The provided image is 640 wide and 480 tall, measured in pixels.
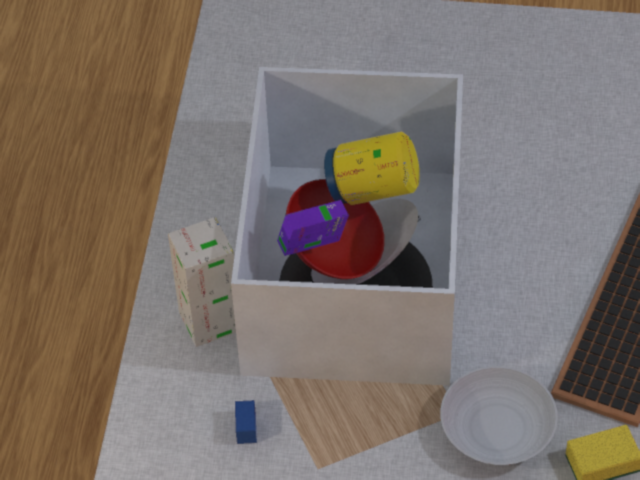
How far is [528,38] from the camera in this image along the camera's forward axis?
3.105 m

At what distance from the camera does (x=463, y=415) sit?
2.643m

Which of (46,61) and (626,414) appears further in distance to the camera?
(46,61)

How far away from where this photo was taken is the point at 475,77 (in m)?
3.054

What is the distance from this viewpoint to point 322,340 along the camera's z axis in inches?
103.15

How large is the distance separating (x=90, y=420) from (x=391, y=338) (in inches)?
43.40

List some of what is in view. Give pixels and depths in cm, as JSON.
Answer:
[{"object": "box", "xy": [312, 227], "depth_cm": 261.5}, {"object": "bowl", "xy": [499, 415], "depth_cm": 264.6}]

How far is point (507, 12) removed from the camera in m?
3.143

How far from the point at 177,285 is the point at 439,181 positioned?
1.542ft

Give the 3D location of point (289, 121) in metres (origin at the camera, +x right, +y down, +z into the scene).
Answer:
(-0.046, -0.180, 2.857)

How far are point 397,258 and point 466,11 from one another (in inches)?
21.43

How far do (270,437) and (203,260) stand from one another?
10.55 inches

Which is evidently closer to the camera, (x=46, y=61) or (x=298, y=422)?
(x=298, y=422)

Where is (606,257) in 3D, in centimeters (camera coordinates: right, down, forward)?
(42.9, 2.6, 282.0)

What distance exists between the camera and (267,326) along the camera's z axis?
2604mm

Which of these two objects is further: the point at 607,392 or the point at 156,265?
the point at 156,265

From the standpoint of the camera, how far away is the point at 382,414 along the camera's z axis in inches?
104.61

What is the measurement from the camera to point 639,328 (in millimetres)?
2717
